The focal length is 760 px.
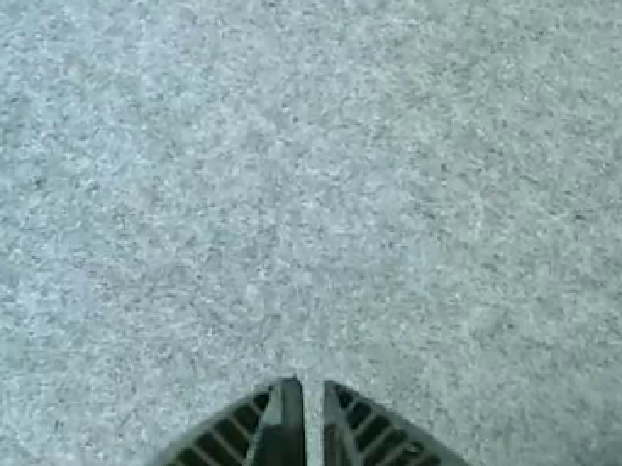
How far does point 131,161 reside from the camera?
1.109ft

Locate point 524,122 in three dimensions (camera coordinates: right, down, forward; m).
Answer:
(0.095, -0.049, 0.339)

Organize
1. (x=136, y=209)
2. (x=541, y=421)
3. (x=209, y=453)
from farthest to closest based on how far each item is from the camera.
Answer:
(x=136, y=209), (x=541, y=421), (x=209, y=453)

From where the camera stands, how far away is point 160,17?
37.2cm

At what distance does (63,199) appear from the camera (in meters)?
0.33

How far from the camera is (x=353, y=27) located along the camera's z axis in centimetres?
36.6

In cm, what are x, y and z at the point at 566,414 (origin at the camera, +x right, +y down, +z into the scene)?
(9.6, 6.8, 28.1)

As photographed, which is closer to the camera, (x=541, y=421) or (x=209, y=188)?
(x=541, y=421)

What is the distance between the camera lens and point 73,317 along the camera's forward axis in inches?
12.12

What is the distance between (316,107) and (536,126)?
9.8cm

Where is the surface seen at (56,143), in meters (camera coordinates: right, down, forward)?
(-0.111, -0.039, 0.344)

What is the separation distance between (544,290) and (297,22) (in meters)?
0.17

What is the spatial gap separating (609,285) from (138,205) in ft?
0.65

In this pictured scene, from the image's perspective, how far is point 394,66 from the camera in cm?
35.5

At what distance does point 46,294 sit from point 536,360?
196 millimetres

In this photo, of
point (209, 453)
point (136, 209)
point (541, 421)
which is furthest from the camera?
point (136, 209)

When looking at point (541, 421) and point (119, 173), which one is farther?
point (119, 173)

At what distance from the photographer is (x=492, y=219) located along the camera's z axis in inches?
12.55

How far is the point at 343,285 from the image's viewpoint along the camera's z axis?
1.013 ft

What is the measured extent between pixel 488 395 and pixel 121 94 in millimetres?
208

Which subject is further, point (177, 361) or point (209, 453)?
point (177, 361)

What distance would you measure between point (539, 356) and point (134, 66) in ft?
0.72

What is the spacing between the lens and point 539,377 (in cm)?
28.7
